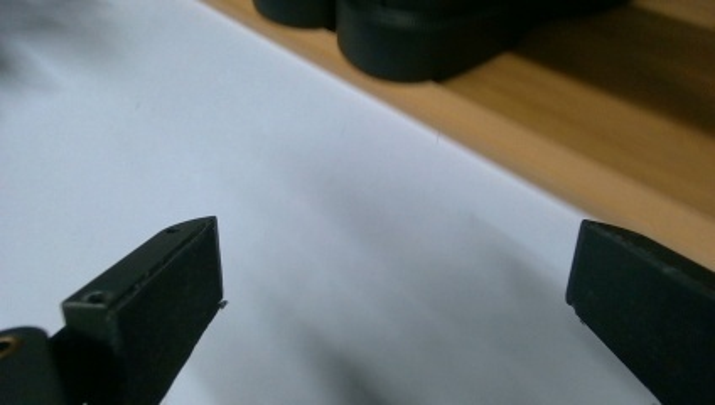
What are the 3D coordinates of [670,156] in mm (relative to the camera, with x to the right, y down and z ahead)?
(143, -21, 165)

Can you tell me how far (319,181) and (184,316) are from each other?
10.8 cm

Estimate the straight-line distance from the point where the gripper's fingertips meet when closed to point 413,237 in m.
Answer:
0.046

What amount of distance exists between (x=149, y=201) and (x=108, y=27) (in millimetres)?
171

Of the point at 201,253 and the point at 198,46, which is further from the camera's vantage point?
the point at 198,46

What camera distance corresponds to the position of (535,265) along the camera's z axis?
14.5cm

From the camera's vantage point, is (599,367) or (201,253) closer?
(201,253)

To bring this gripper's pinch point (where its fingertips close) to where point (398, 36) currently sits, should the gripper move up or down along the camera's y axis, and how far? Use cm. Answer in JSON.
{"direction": "up", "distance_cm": 8.7}

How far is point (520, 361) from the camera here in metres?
0.127

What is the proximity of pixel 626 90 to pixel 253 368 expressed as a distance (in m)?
0.222

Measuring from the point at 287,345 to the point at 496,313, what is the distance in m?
0.079

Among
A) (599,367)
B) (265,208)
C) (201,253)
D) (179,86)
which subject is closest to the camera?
(201,253)

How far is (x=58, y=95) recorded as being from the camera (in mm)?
223

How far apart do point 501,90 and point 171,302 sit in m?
0.186

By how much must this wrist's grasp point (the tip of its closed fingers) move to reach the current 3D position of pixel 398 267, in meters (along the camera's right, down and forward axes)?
(0.008, 0.020, 0.036)

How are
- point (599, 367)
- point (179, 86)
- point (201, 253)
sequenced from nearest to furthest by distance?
1. point (201, 253)
2. point (599, 367)
3. point (179, 86)

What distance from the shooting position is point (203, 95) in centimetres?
21.4

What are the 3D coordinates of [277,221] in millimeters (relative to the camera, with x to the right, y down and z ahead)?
(-35, 9, 164)

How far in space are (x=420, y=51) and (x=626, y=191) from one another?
11.1 centimetres

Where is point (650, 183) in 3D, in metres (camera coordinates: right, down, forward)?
(0.127, -0.008, 0.158)

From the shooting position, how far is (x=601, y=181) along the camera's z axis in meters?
0.156

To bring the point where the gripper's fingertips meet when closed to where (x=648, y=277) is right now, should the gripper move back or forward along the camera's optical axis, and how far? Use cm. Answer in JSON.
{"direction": "back", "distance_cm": 4.4}

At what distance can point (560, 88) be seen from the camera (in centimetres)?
19.4

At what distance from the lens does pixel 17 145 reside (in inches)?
7.96

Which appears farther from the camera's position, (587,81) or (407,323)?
(587,81)

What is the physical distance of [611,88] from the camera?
0.630 feet

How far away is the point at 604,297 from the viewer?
0.078 metres
